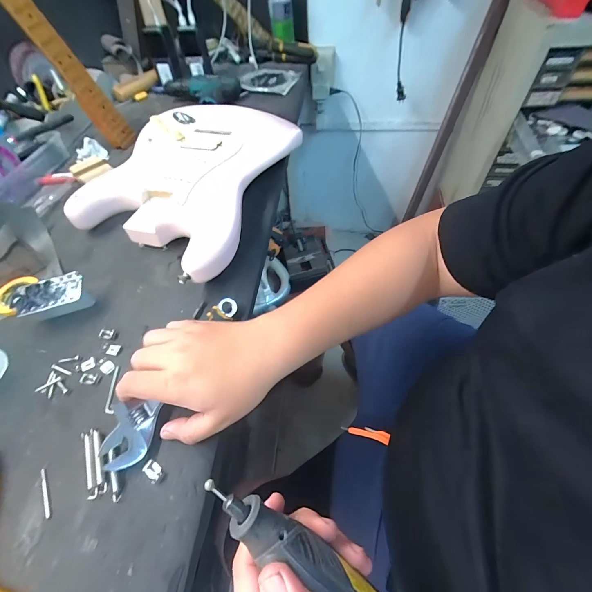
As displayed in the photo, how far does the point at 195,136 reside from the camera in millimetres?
557

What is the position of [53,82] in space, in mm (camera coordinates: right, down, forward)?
(-550, -483, 685)

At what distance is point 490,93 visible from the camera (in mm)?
842

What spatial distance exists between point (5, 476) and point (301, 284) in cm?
65.3

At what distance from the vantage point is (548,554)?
0.565ft

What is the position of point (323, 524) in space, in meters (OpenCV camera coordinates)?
(0.020, 0.168, 0.222)

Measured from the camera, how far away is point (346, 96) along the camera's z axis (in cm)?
103.6

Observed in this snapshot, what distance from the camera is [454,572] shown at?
0.774 ft

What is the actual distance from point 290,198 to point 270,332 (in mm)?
1222

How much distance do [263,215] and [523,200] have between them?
380 millimetres

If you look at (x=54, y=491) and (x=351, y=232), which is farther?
(x=351, y=232)

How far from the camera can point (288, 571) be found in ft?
0.569

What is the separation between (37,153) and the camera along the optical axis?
60.8cm

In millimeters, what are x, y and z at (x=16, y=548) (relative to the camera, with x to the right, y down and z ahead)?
(-239, 215, 259)

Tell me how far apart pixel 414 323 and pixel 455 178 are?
0.744 metres

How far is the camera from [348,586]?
0.198m

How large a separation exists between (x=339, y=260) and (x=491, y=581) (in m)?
1.326

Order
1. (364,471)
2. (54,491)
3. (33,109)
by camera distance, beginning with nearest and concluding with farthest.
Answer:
(54,491)
(364,471)
(33,109)

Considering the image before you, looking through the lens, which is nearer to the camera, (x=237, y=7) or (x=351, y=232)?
(x=237, y=7)

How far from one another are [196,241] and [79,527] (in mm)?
328

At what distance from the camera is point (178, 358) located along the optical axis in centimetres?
28.4

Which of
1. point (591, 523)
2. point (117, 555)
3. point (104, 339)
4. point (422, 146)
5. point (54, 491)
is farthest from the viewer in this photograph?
point (422, 146)

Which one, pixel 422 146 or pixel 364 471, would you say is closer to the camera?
pixel 364 471
